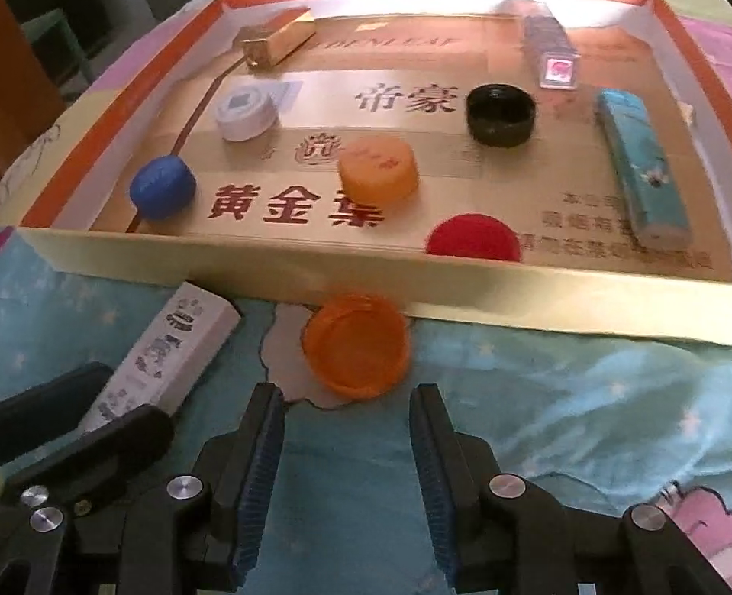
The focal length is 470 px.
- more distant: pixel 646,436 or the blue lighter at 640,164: blue lighter at 640,164
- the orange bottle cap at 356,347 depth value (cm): 13.9
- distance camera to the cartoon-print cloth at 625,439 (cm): 11.5
